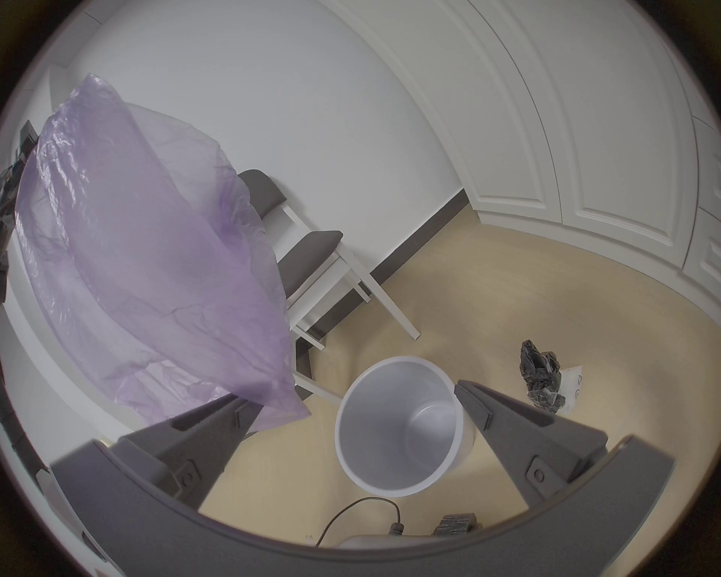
Is the separation between the spot at pixel (376, 379) and the camera under 0.2 m? Reply YES or NO.
Answer: NO
Tell me how far into the scene the spot at pixel (436, 384) sits, measured from the camera.
Answer: ~0.345 m
Please determine how far apart the spot at pixel (436, 384) and the spot at pixel (498, 186) are.
Answer: ~0.673 m
In this picture, how far from the camera is the spot at pixel (438, 157)?
Answer: ~0.820 m
Is the separation between the spot at pixel (351, 212) and the camera under 1 m? Reply YES or NO.
Answer: YES
In terms of distance to the camera, which is greater: the spot at pixel (349, 220) or the spot at pixel (330, 450)?
Answer: The spot at pixel (349, 220)
Kindly provide the distance between the spot at pixel (330, 450) and the spot at pixel (376, 379).
Answer: ~0.400 m
